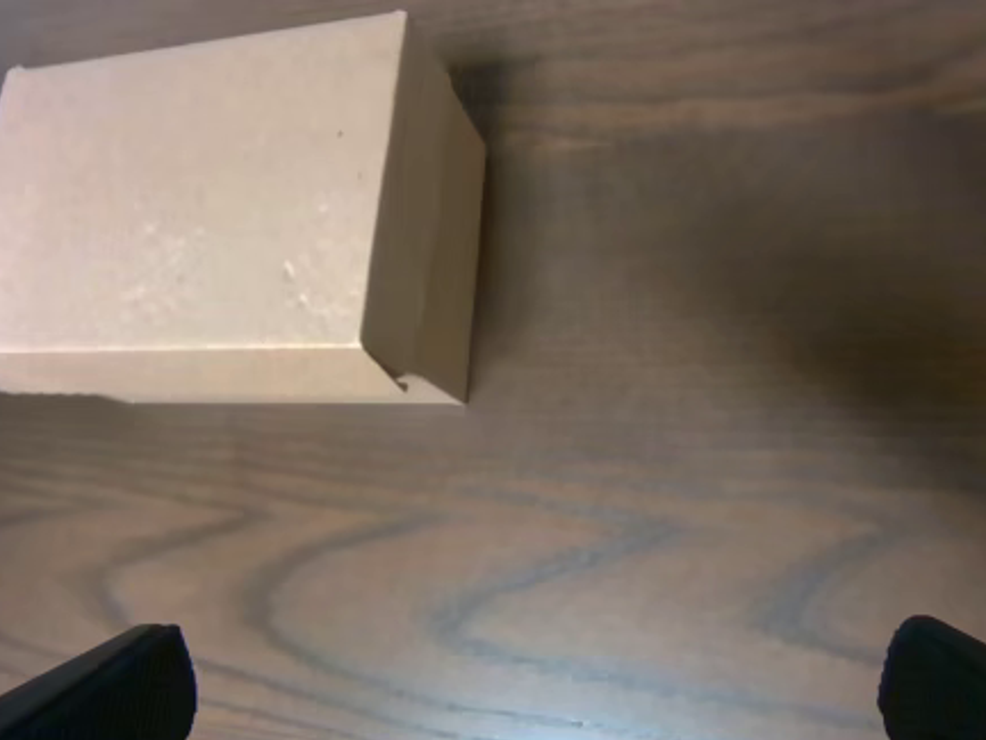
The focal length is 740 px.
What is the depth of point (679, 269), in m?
0.329
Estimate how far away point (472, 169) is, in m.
0.344
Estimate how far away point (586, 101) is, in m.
0.361
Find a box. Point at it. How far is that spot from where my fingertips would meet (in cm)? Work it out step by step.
Where the fingertips would meet: pixel (526, 678), depth ~ 9.5 cm
Box: pixel (219, 240), depth ~ 26.7 cm
Forward = object depth - fingertip depth = 26.7 - 9.5 = 17.2 cm
Right of the fingertips ~ -11.2 cm
Down from the fingertips ~ -9.5 cm
Distance = sqrt(forward**2 + right**2 + down**2) = sqrt(17.2**2 + (-11.2)**2 + (-9.5)**2) = 22.6 cm
